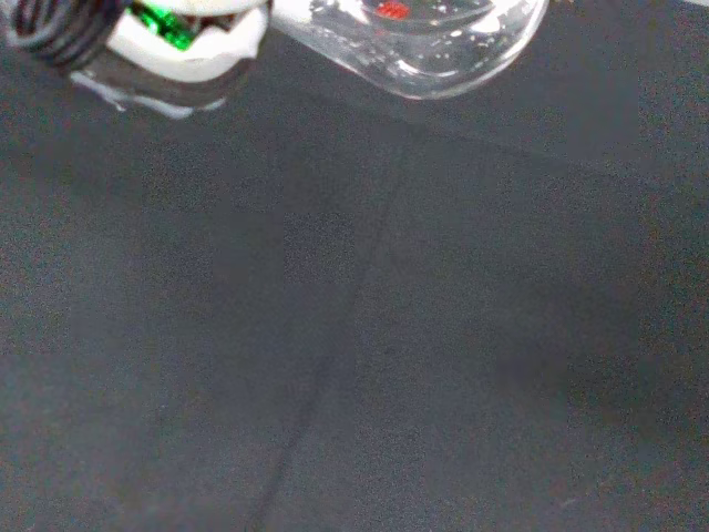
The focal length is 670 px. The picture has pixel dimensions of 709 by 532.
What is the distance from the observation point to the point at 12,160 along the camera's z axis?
0.383m

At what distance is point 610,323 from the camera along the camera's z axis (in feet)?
1.182

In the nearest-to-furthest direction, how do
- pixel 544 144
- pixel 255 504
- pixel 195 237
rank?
pixel 255 504 → pixel 195 237 → pixel 544 144

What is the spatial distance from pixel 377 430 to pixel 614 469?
0.106 meters

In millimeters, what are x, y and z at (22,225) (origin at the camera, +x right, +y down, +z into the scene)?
(-172, -21, 351)

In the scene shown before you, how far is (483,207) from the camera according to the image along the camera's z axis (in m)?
0.411

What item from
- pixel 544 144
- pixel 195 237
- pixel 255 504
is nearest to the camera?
pixel 255 504

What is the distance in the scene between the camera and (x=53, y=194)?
369 mm

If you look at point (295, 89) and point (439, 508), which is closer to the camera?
point (439, 508)

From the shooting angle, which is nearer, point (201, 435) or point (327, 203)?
point (201, 435)

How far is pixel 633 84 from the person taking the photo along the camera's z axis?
1.741 feet

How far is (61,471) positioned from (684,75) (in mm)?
526

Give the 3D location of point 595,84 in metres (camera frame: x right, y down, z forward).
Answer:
(0.182, -0.140, 0.524)

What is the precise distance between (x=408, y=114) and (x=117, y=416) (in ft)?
0.919

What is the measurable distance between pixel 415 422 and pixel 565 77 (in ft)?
1.109

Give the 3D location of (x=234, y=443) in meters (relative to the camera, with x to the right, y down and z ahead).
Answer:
(-0.052, 0.075, 0.286)

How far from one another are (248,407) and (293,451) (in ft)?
0.094

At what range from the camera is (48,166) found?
1.256 ft

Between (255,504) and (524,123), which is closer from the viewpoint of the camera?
(255,504)

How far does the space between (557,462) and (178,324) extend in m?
0.184

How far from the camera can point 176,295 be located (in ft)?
1.096

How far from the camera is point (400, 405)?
309 mm

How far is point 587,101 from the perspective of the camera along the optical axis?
1.661 feet
